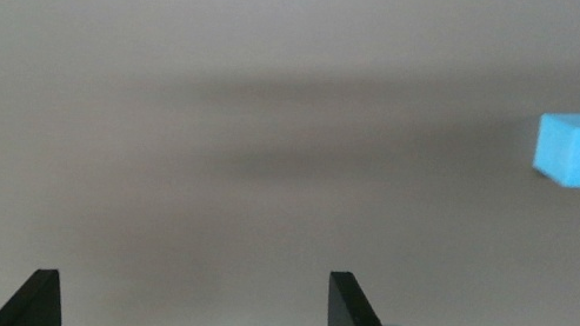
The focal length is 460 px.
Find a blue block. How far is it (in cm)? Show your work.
Location: (568, 151)
Edges: (564, 187), (566, 115)
Apparent span = √((566 − 564)² + (187 − 115)²) = 72 px
Actual span ≈ 7.5 cm
Depth = focal length × actual span / apparent span = 460 × 7.5 / 72 = 47.9 cm
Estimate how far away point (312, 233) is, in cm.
55.9
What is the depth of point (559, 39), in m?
0.476
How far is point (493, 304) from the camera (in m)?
0.556
